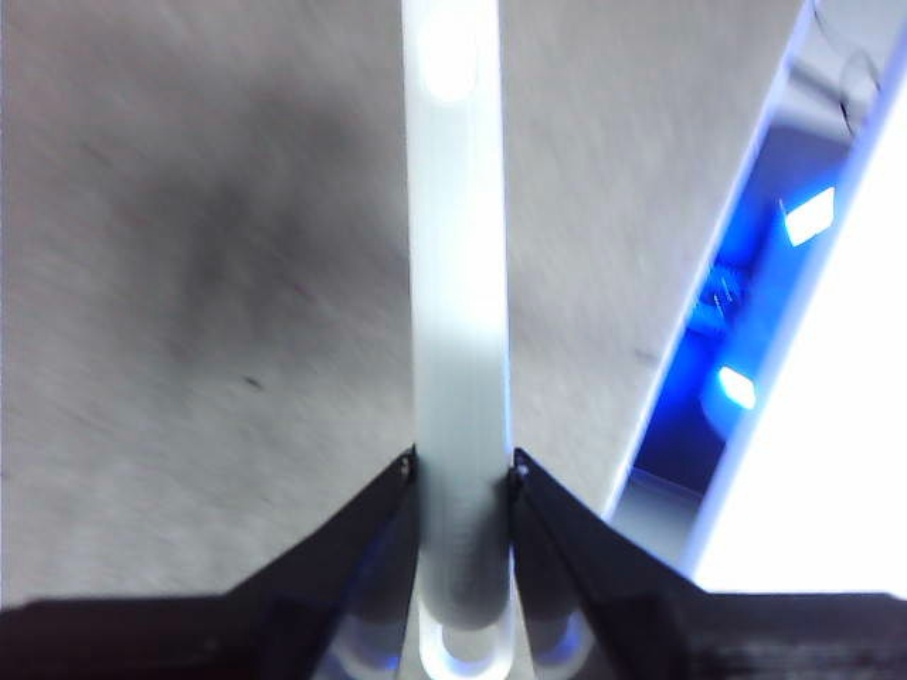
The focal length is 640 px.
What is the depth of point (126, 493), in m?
0.272
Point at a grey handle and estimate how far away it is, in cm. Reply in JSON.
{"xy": [458, 284], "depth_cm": 11.2}
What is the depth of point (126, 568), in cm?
27.3
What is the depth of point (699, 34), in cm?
24.1
